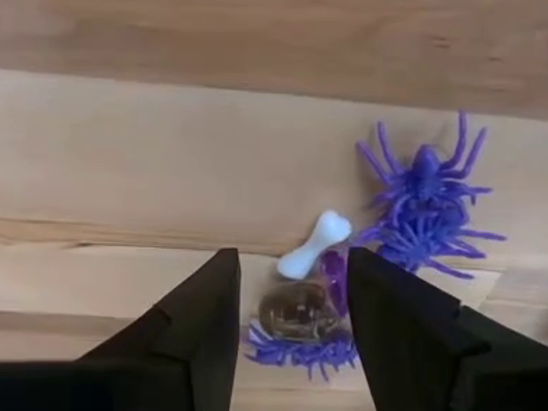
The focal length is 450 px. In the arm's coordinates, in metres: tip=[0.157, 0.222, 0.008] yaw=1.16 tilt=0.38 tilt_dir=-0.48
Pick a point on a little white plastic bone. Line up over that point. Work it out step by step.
Little white plastic bone: pixel (315, 245)
Where the gripper would land: (298, 217)
Error right in the image: about 0.006 m
Error up in the image: about -0.011 m
Image right, in the arm's axes = (cos(yaw), sin(yaw)) = (cos(1.16), sin(1.16)) = (0.399, 0.917)
Image up, in the arm's axes = (-sin(yaw), cos(yaw)) = (-0.917, 0.399)
Move = error right * image right + error up * image up = 0.006 * (0.399, 0.917) + (-0.011) * (-0.917, 0.399) = (0.012, 0.001) m
New position = tip + move = (0.157, 0.222) + (0.012, 0.001) = (0.169, 0.223) m
Distance to move = sqrt(0.012^2 + 0.001^2) = 0.012 m
Lined up already (within 0.02 m)? 0.012 < 0.02, so yes
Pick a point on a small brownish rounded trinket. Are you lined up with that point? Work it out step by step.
Small brownish rounded trinket: pixel (294, 311)
Where the gripper would land: (298, 217)
Error right in the image: about 0.001 m
Error up in the image: about -0.040 m
Image right, in the arm's axes = (cos(yaw), sin(yaw)) = (cos(1.16), sin(1.16)) = (0.399, 0.917)
Image up, in the arm's axes = (-sin(yaw), cos(yaw)) = (-0.917, 0.399)
Move = error right * image right + error up * image up = 0.001 * (0.399, 0.917) + (-0.040) * (-0.917, 0.399) = (0.037, -0.015) m
New position = tip + move = (0.157, 0.222) + (0.037, -0.015) = (0.194, 0.207) m
Distance to move = sqrt(0.037^2 + (-0.015)^2) = 0.040 m
Lined up (within 0.02 m)? 0.040 >= 0.02, so no
